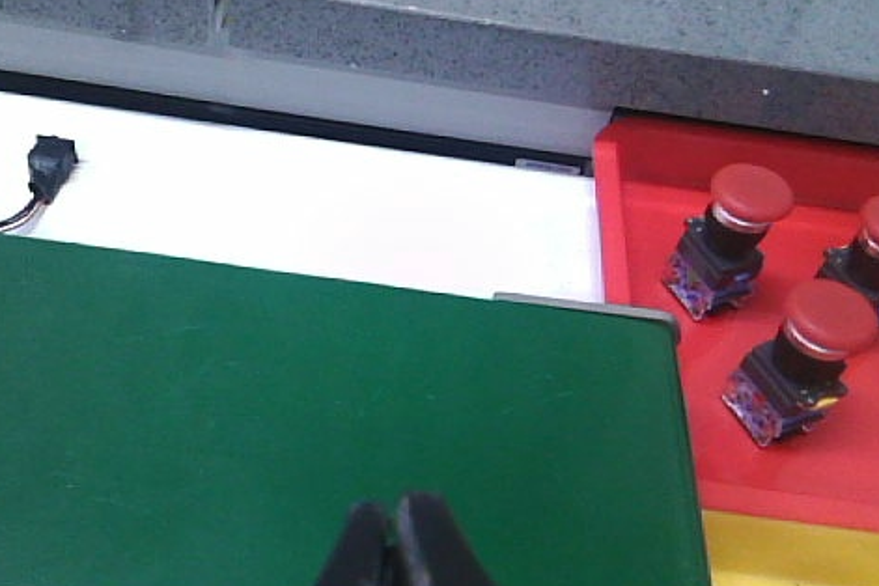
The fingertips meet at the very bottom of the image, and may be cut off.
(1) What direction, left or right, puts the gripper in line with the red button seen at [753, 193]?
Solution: Right, that's it.
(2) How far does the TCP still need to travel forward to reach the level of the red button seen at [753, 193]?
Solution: 32.4 centimeters ahead.
